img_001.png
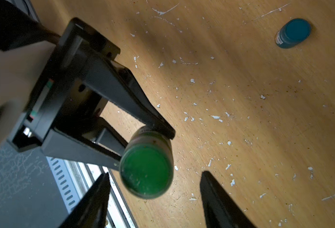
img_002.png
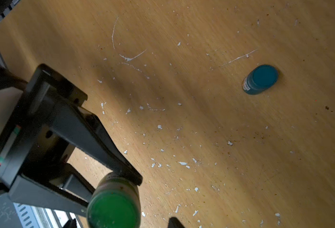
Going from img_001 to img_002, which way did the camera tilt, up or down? up
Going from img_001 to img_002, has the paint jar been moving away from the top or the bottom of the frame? the top
